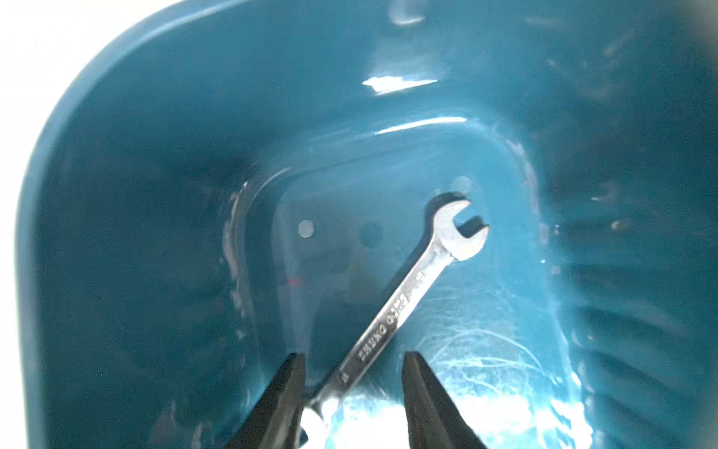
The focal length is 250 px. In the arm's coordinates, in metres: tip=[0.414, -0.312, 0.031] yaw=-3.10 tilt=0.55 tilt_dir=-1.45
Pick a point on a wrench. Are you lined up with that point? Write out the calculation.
Wrench: at (450, 247)
Going straight down, the gripper lands at: (357, 348)
Offset right in the picture ≈ 0.039 m
Offset up in the picture ≈ 0.040 m
Picture right, in the arm's axes = (cos(yaw), sin(yaw)) = (cos(-3.10), sin(-3.10)) = (-0.999, -0.042)
Picture up, in the arm's axes = (-sin(yaw), cos(yaw)) = (0.042, -0.999)
Move = offset right * picture right + offset up * picture up = 0.039 * (-0.999, -0.042) + 0.040 * (0.042, -0.999) = (-0.037, -0.042) m
Target = tip + move = (0.414, -0.312) + (-0.037, -0.042) = (0.377, -0.354) m
Distance to move = sqrt((-0.037)^2 + (-0.042)^2) = 0.056 m
Lined up (within 0.02 m)? 0.056 >= 0.02, so no
